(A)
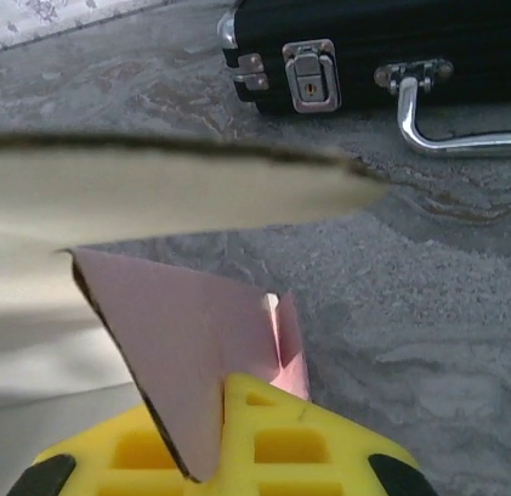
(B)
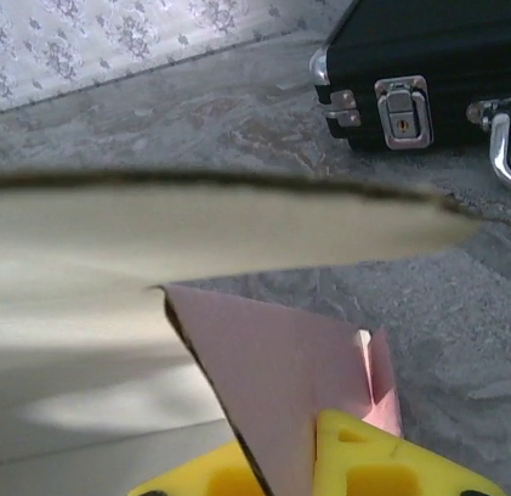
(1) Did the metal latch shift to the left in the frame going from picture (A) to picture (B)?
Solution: no
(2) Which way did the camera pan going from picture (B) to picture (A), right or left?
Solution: right
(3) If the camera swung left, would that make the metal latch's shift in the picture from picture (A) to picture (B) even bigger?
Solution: yes
